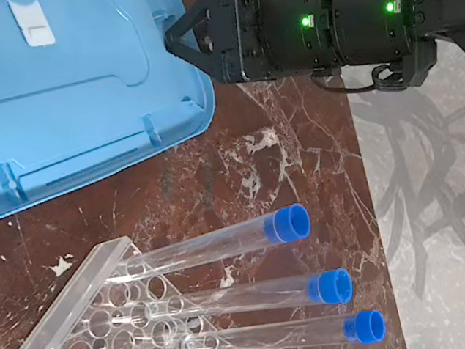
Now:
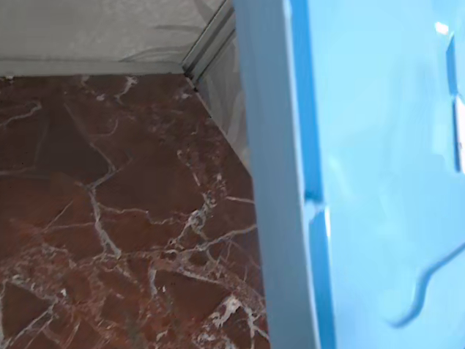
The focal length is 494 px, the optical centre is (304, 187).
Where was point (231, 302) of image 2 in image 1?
[270, 133]
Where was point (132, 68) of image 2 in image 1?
out of view
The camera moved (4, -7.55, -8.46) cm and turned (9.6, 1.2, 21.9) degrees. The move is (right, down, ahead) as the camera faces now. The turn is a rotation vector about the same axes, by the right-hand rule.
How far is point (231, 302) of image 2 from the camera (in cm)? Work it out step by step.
Same point in image 1: (270, 133)
Lens distortion: small, but non-square pixels can throw off triangulation
Depth by eye ≈ 57.4 cm
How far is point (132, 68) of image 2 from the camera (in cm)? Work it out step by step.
Same point in image 1: out of view, so can't triangulate
Depth by eye ≈ 71.4 cm
